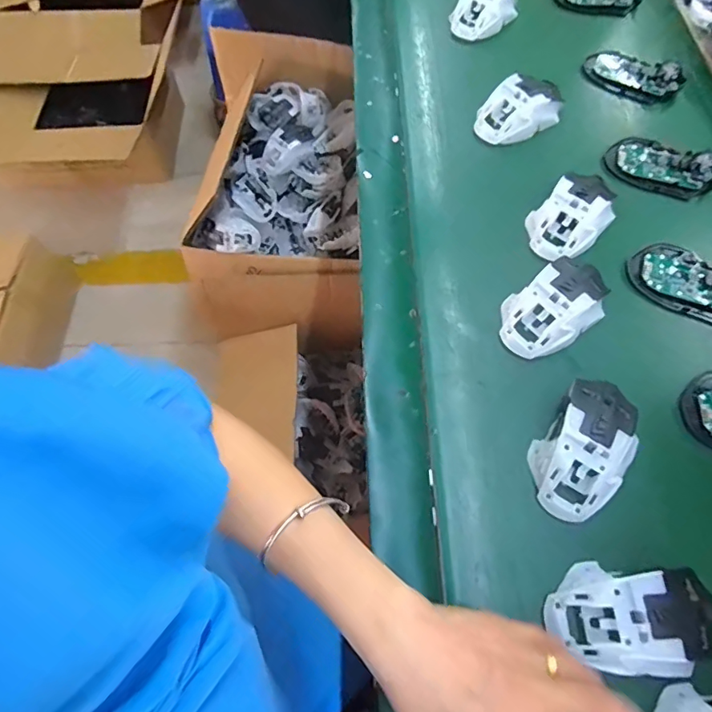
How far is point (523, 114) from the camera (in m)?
0.532
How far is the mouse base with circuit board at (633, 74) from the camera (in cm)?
58.8
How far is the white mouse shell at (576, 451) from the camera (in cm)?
37.9
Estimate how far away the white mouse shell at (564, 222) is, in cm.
47.9
